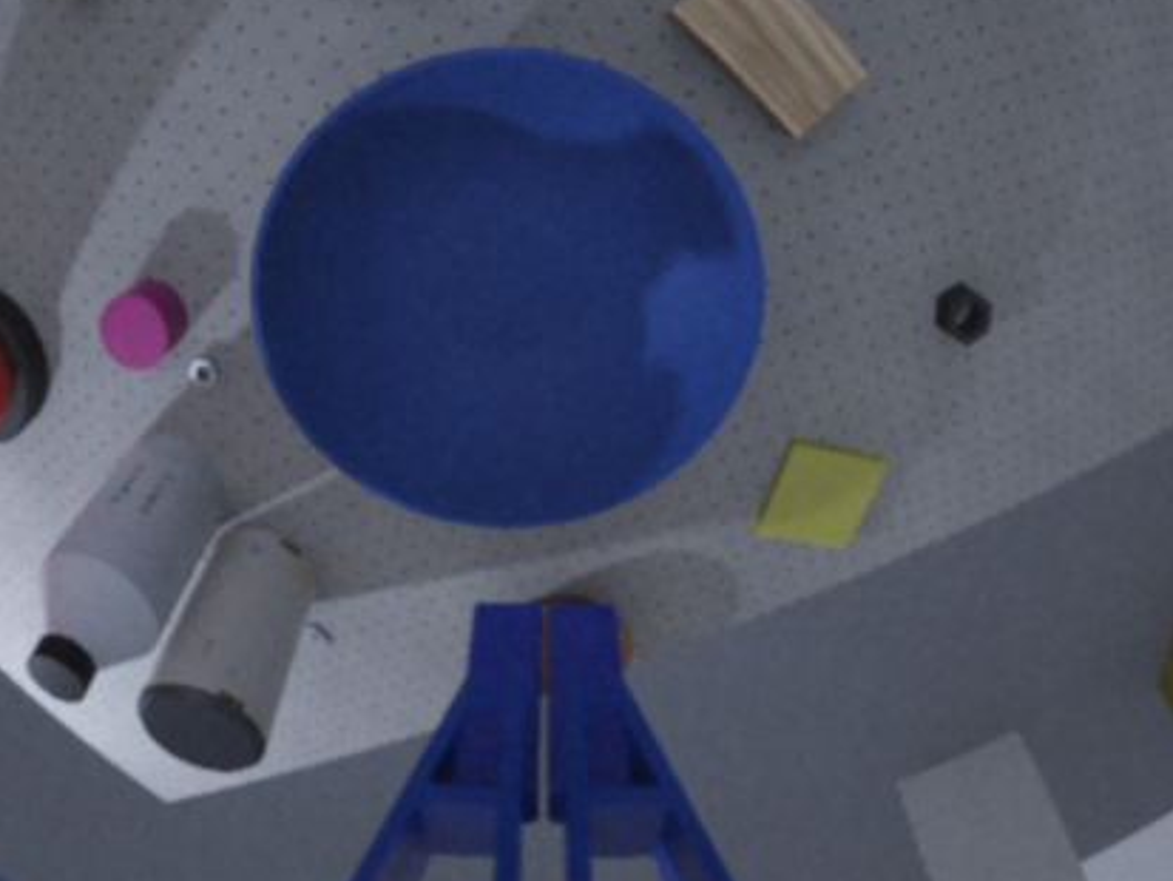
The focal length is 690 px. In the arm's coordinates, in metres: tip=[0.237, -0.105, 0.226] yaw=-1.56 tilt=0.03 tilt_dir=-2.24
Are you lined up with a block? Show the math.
Block: pixel (765, 41)
Going straight down, the gripper lands at: (537, 255)
Error right in the image ≈ 0.084 m
Error up in the image ≈ 0.096 m
Image right, in the arm's axes = (cos(yaw), sin(yaw)) = (cos(-1.56), sin(-1.56)) = (0.011, -1.000)
Image up, in the arm's axes = (-sin(yaw), cos(yaw)) = (1.000, 0.011)
Move = error right × image right + error up × image up = 0.084 × (0.011, -1.000) + 0.096 × (1.000, 0.011) = (0.097, -0.083) m
Goal = tip + move = (0.237, -0.105) + (0.097, -0.083) = (0.334, -0.188) m
Length of the move = √(0.097² + (-0.083)²) = 0.128 m
Lined up (within 0.02 m)? 0.128 ≥ 0.02, so no
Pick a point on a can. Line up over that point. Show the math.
Can: pixel (231, 652)
Going straight down, the gripper lands at: (537, 255)
Error right in the image ≈ -0.140 m
Error up in the image ≈ -0.146 m
Image right, in the arm's axes = (cos(yaw), sin(yaw)) = (cos(-1.56), sin(-1.56)) = (0.011, -1.000)
Image up, in the arm's axes = (-sin(yaw), cos(yaw)) = (1.000, 0.011)
Move = error right × image right + error up × image up = -0.140 × (0.011, -1.000) + (-0.146) × (1.000, 0.011) = (-0.148, 0.138) m
Goal = tip + move = (0.237, -0.105) + (-0.148, 0.138) = (0.089, 0.033) m
Length of the move = √((-0.148)² + 0.138²) = 0.202 m
Lined up to begin with (within 0.02 m)? 0.202 ≥ 0.02, so no
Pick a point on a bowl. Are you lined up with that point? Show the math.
Bowl: pixel (506, 288)
Going straight down, the gripper lands at: (537, 255)
Error right in the image ≈ -0.012 m
Error up in the image ≈ -0.014 m
Image right, in the arm's axes = (cos(yaw), sin(yaw)) = (cos(-1.56), sin(-1.56)) = (0.011, -1.000)
Image up, in the arm's axes = (-sin(yaw), cos(yaw)) = (1.000, 0.011)
Move = error right × image right + error up × image up = -0.012 × (0.011, -1.000) + (-0.014) × (1.000, 0.011) = (-0.014, 0.012) m
Goal = tip + move = (0.237, -0.105) + (-0.014, 0.012) = (0.223, -0.093) m
Length of the move = √((-0.014)² + 0.012²) = 0.018 m
Lined up (within 0.02 m)? 0.018 < 0.02, so yes
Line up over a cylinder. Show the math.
Cylinder: pixel (143, 325)
Going straight down, the gripper lands at: (537, 255)
Error right in the image ≈ -0.175 m
Error up in the image ≈ -0.013 m
Image right, in the arm's axes = (cos(yaw), sin(yaw)) = (cos(-1.56), sin(-1.56)) = (0.011, -1.000)
Image up, in the arm's axes = (-sin(yaw), cos(yaw)) = (1.000, 0.011)
Move = error right × image right + error up × image up = -0.175 × (0.011, -1.000) + (-0.013) × (1.000, 0.011) = (-0.015, 0.175) m
Goal = tip + move = (0.237, -0.105) + (-0.015, 0.175) = (0.222, 0.070) m
Length of the move = √((-0.015)² + 0.175²) = 0.176 m
Lined up to begin with (within 0.02 m)? 0.176 ≥ 0.02, so no
